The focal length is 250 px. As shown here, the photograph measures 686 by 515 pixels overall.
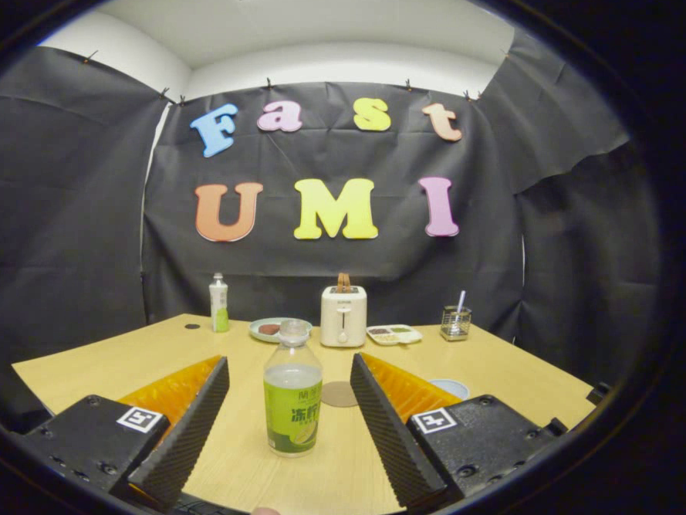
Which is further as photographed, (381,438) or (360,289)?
(360,289)

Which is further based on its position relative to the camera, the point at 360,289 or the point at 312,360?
the point at 360,289

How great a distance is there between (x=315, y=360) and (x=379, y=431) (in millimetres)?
139

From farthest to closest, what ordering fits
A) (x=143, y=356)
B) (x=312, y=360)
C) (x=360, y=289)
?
(x=360, y=289)
(x=143, y=356)
(x=312, y=360)

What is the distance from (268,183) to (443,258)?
827mm

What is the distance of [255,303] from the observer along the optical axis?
2.988 feet

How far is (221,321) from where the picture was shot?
668mm

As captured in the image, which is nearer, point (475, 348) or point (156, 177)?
point (475, 348)

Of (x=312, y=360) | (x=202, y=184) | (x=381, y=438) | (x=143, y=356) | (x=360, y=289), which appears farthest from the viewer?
(x=202, y=184)

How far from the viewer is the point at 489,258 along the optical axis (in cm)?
101.5

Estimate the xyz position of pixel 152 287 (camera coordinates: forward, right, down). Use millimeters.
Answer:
(843, -819, 153)

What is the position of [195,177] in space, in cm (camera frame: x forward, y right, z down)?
(94.0, -65.7, -43.5)

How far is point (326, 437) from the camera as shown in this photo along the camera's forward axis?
0.251 meters

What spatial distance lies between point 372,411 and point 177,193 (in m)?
1.191

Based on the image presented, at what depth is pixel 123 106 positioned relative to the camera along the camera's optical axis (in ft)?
1.979

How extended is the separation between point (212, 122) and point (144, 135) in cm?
37.6

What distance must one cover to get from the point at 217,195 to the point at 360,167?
633 millimetres

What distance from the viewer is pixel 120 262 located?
0.703 metres

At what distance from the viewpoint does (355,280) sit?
0.966 m

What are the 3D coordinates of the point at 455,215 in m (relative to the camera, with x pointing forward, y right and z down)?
(1.020, 0.514, -0.213)

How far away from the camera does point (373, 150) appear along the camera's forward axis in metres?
1.020

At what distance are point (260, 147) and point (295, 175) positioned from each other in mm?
242

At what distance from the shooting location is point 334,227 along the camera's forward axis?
98.7cm
